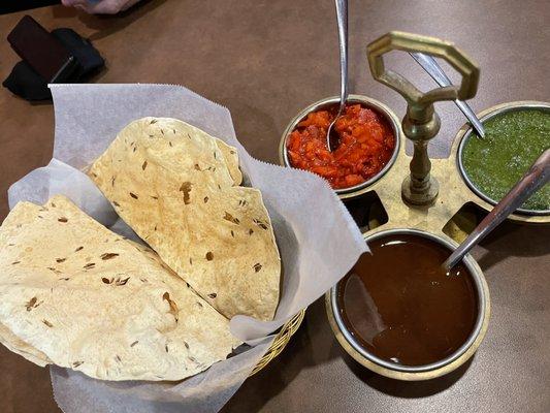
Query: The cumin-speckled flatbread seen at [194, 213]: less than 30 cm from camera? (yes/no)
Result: no
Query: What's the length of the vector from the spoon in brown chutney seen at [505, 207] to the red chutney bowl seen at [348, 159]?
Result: 14.1 cm
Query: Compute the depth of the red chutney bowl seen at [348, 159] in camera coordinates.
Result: 62.9 cm
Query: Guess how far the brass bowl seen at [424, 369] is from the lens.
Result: 53.4 cm
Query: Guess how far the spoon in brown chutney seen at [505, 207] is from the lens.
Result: 52.3 cm
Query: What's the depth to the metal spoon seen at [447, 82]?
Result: 61.1 cm
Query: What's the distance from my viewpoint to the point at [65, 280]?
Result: 55.9 cm
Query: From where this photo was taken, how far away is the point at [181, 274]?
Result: 58.7 cm
